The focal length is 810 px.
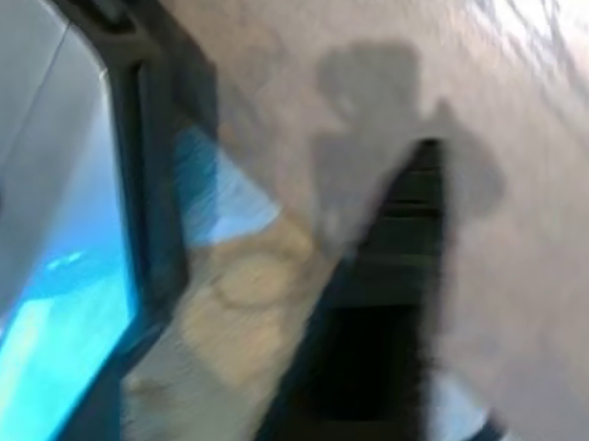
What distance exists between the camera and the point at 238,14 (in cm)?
66.7

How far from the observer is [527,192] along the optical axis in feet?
2.16

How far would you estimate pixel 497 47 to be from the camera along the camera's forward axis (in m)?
0.64

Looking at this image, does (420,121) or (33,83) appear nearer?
(33,83)

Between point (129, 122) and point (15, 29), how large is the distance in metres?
0.07

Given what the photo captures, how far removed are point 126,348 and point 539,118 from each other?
0.36m

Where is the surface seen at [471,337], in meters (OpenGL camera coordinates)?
(0.150, -0.101, -0.686)

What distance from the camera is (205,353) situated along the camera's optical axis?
0.73 metres

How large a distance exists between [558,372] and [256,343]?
0.26 meters

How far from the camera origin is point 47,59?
44.0cm

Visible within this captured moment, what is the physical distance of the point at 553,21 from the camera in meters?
0.62

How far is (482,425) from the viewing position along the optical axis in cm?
70.1

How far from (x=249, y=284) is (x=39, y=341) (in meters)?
0.24

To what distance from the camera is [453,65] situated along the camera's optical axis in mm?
652

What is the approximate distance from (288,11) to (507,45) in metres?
0.18

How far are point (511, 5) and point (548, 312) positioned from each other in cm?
25.8

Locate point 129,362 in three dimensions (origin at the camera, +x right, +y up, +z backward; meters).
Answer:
(-0.096, -0.086, -0.522)

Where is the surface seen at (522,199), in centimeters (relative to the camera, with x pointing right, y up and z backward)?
(18.9, 1.7, -66.0)

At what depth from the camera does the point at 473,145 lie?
0.66m
